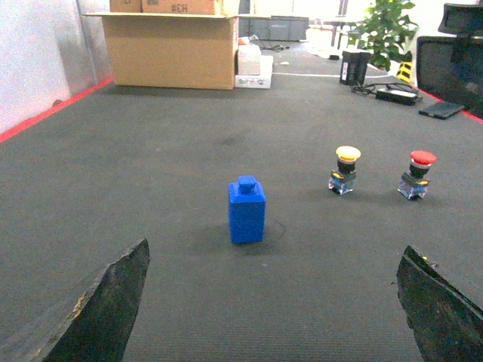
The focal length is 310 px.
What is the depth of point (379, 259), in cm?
40.1
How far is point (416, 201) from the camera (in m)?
0.522
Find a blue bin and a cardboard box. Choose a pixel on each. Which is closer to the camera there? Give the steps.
Blue bin: pixel (247, 200), depth: about 38.9 cm
Cardboard box: pixel (262, 81), depth: about 118.0 cm
Depths: 38.9 < 118.0
Closer: blue bin
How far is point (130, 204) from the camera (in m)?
0.498
